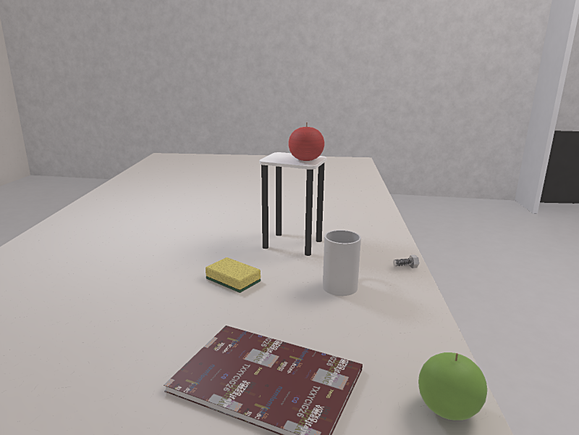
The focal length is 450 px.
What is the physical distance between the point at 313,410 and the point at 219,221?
0.75 metres

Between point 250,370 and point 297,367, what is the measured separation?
0.221 ft

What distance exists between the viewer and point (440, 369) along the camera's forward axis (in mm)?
566

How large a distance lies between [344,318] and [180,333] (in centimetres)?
28.2

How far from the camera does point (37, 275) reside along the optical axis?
944 millimetres

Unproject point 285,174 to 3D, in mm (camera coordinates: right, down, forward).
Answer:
(-15, -166, 1747)

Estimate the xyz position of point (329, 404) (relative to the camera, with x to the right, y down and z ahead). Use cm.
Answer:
(5.2, 24.3, 59.1)

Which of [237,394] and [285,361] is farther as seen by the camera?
[285,361]

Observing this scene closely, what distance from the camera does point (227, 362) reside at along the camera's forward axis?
0.67 metres

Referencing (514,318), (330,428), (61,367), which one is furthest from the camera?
(514,318)

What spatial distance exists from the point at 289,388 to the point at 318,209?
1.791 ft

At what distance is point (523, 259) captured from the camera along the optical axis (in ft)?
8.55

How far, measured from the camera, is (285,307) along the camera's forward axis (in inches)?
32.86

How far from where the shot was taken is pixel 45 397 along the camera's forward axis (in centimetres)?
61.4

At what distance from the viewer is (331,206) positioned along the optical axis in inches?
54.43

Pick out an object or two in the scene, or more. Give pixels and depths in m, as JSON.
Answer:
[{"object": "sponge", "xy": [233, 274], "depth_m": 0.899}, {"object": "book", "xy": [268, 383], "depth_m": 0.627}, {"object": "mug", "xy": [341, 262], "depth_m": 0.853}, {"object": "bolt", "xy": [409, 262], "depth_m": 0.987}]

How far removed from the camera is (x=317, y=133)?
98.4cm

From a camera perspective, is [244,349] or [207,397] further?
[244,349]
